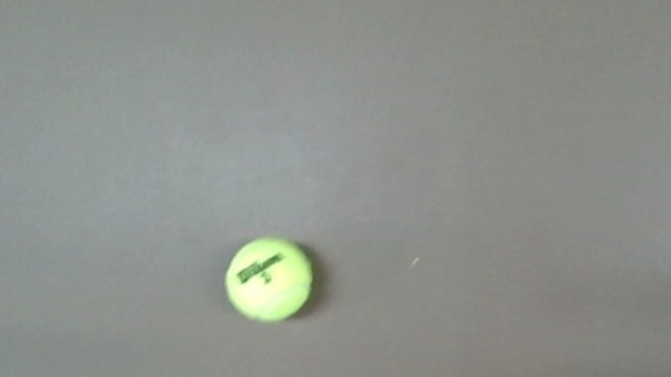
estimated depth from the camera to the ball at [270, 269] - 54.2cm.
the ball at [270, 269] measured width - 6.8cm.
